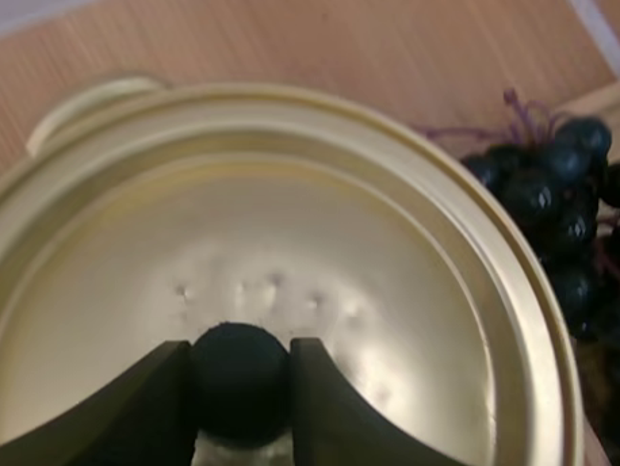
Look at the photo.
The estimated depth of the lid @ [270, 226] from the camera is 16.1 cm.
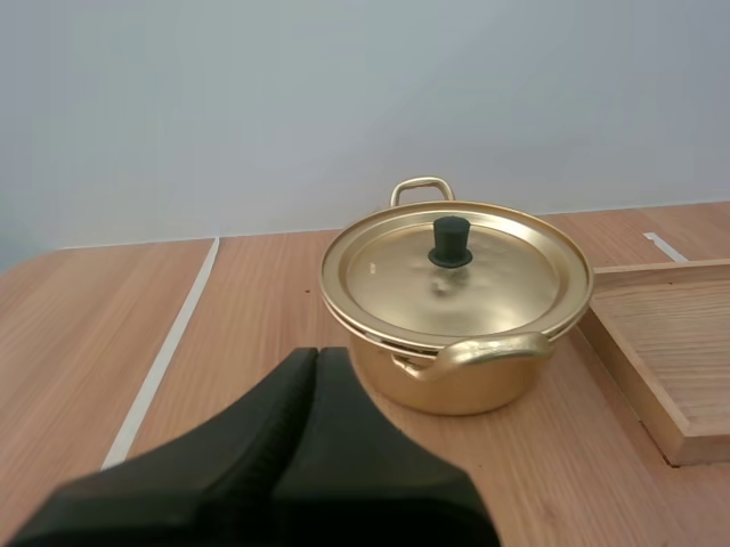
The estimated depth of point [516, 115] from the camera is 44.2 cm.
